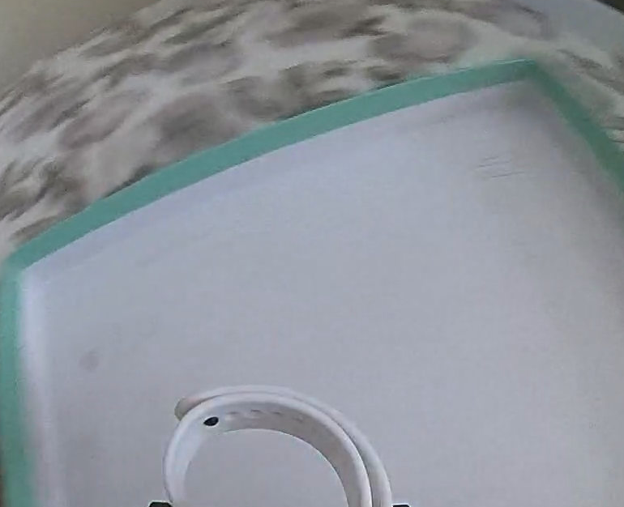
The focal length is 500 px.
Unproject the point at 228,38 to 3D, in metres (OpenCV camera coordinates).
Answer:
(-0.055, -0.157, 0.331)

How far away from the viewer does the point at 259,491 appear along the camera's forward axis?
166 millimetres

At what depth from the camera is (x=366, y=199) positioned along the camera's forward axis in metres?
0.227

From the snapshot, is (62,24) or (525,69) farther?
(62,24)

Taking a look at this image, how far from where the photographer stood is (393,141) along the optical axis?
0.798ft

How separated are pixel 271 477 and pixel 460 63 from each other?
0.247 meters

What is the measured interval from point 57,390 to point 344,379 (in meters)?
0.134

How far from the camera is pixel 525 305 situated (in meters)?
0.187

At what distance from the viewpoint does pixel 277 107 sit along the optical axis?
27.7 cm

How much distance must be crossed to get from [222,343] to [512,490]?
5.03 inches

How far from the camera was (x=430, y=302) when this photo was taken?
19.5cm

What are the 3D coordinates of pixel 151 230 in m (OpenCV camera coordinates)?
(-0.079, -0.014, 0.241)

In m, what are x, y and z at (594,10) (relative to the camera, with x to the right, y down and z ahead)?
(0.181, -0.171, 0.261)

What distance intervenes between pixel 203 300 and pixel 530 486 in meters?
0.153

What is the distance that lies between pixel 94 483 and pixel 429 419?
140 millimetres

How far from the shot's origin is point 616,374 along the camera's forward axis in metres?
0.165

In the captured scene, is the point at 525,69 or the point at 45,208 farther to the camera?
the point at 45,208

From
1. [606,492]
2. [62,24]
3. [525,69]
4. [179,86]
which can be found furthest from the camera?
[62,24]

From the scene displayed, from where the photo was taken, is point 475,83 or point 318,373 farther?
point 475,83

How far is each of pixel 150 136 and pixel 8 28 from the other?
0.911 feet

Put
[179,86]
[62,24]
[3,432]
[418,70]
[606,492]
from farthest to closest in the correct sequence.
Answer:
1. [62,24]
2. [179,86]
3. [418,70]
4. [3,432]
5. [606,492]

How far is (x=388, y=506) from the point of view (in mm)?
99

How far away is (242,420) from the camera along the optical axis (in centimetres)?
12.0
